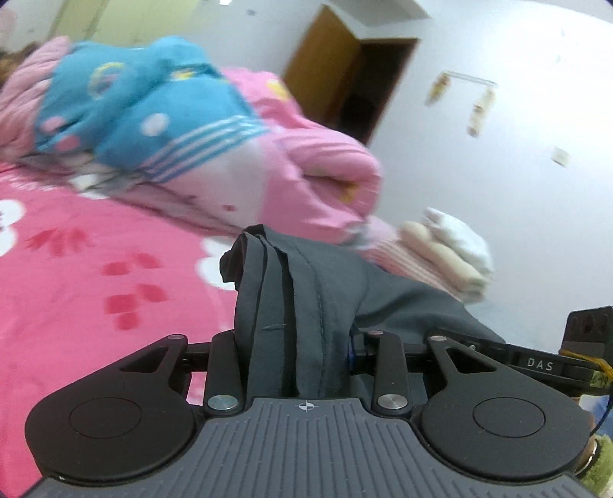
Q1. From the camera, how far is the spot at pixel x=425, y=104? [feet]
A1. 6.0

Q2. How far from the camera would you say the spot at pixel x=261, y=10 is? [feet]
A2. 6.1

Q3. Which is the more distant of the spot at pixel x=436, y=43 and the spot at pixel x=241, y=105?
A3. spot at pixel x=436, y=43

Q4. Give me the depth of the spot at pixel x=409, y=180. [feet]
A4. 6.2

